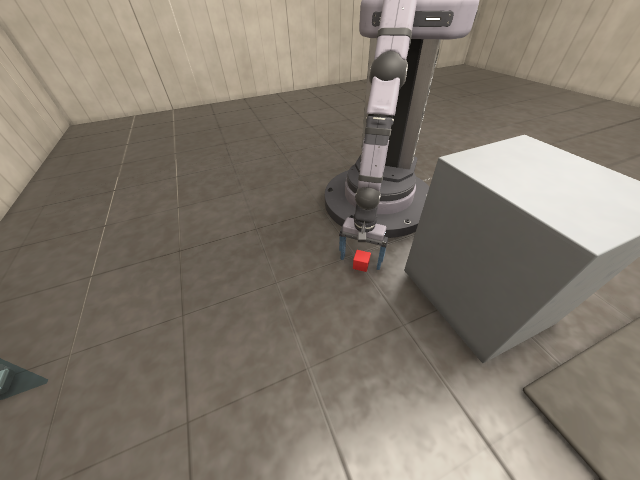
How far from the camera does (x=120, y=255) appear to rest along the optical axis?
3.277 ft

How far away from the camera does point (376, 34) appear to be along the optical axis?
2.180ft

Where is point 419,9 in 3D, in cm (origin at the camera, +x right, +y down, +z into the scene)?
(23.0, -53.3, 60.2)

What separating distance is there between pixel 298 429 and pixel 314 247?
570mm

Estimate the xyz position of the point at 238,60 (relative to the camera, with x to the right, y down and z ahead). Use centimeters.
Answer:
(-67.6, -149.0, 216.2)

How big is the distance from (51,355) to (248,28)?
240.0 centimetres

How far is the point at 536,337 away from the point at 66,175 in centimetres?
223.7

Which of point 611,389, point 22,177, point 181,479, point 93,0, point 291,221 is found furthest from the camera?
point 93,0

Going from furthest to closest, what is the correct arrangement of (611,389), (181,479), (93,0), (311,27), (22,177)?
(311,27) > (93,0) > (22,177) > (611,389) > (181,479)

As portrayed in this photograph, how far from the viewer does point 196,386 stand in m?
0.661

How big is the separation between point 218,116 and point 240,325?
1.849 metres

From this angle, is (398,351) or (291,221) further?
(291,221)

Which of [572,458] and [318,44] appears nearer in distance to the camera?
[572,458]

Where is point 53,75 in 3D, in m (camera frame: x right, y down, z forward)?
(-1.851, -1.142, 1.809)

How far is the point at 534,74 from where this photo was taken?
2.411 meters

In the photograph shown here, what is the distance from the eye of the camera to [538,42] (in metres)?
2.314

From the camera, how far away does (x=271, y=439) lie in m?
0.578

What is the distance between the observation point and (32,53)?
1709mm

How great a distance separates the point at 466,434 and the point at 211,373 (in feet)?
2.037

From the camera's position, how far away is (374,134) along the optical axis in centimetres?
63.9

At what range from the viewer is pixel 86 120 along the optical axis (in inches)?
79.90

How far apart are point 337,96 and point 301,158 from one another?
115.7 centimetres

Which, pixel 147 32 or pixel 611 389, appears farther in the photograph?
pixel 147 32
